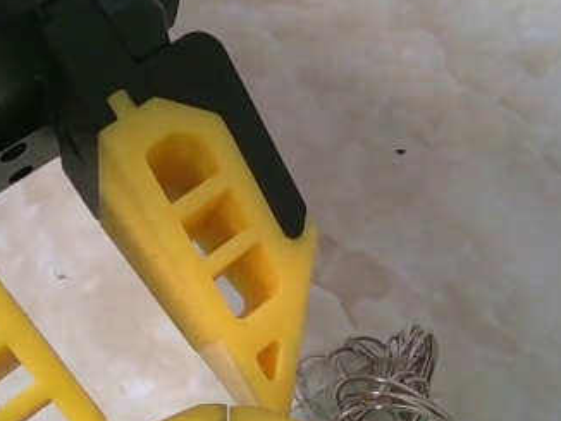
Operator: Is the distance from the camera to the spot at pixel (398, 318) greater than the distance to the spot at pixel (49, 9)?
Robot: Yes
Operator: Is the distance from the camera to the spot at pixel (369, 28) greater than the distance to the spot at pixel (95, 143)?
Robot: Yes
Operator: Is the distance from the camera to the spot at pixel (494, 327) greater than the distance to the spot at pixel (83, 158)?
Robot: Yes
Operator: Tell me the distance from the viewpoint to the spot at pixel (532, 2).
Robot: 0.362 m
